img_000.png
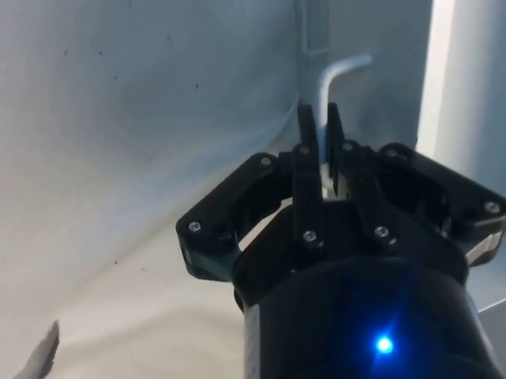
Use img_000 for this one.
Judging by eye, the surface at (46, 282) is 50 cm from the camera.
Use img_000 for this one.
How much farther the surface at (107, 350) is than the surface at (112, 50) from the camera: 15 cm.
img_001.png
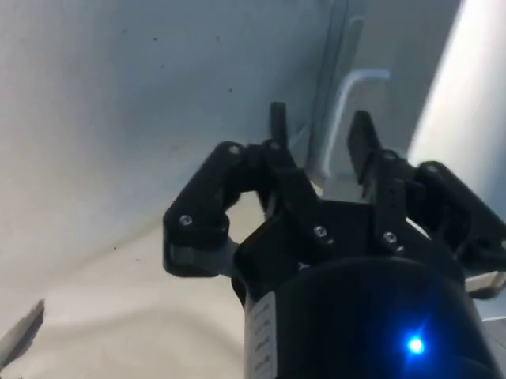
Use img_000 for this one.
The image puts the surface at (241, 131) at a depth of 53 cm.
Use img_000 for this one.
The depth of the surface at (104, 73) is 44 cm.
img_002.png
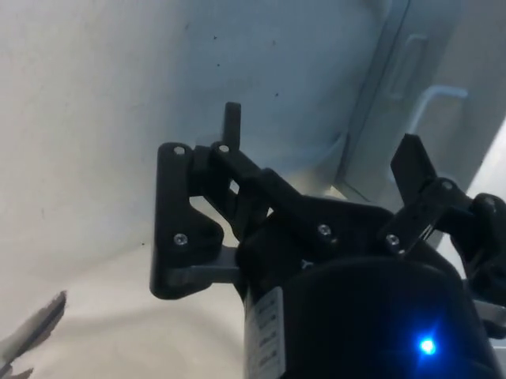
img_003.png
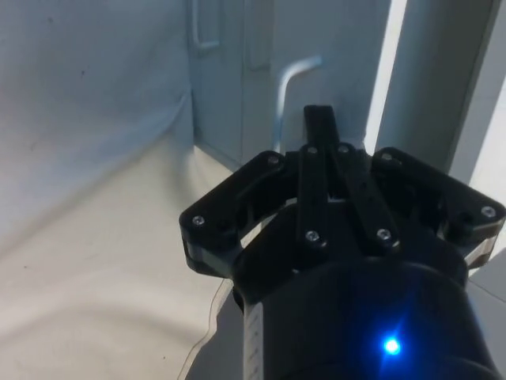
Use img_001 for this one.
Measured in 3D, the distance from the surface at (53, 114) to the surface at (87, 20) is 8 cm.
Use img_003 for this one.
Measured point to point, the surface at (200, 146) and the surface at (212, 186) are 7 cm apart.
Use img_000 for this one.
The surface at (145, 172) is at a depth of 50 cm.
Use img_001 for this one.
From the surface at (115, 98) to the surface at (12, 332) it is 27 cm.
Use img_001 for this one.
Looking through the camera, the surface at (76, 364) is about 57 cm away.
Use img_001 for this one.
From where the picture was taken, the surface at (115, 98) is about 44 cm away.
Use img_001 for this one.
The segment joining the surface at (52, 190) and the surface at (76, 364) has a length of 24 cm.
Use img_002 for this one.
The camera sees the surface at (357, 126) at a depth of 58 cm.
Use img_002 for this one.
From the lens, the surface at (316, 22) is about 48 cm away.
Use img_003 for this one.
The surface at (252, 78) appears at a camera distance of 46 cm.
